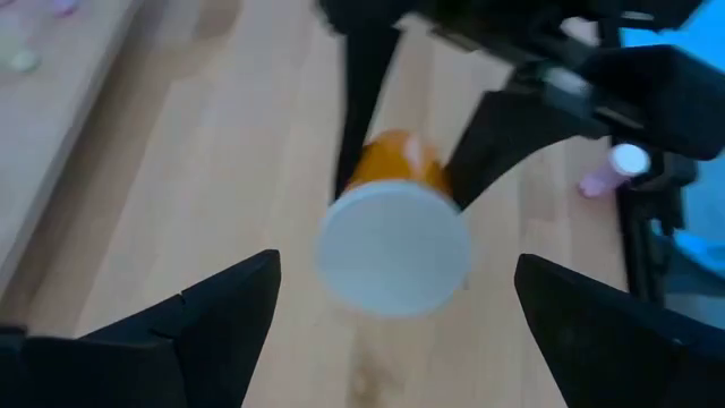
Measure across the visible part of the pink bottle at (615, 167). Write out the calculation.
True size: about 6.4 cm
Endpoints: (578, 189), (644, 151)
Size in the image = sqrt((644 - 578)^2 + (189 - 151)^2) = 76 px
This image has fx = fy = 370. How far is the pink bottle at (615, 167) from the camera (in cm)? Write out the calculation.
Distance = focal length * true size / size in the image = 370 * 6.4 / 76 = 31.2 cm
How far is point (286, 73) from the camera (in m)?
0.405
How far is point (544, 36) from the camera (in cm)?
12.3
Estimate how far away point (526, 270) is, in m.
0.101
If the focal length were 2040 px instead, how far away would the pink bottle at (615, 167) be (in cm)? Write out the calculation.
Distance = focal length * true size / size in the image = 2040 * 6.4 / 76 = 171.8 cm
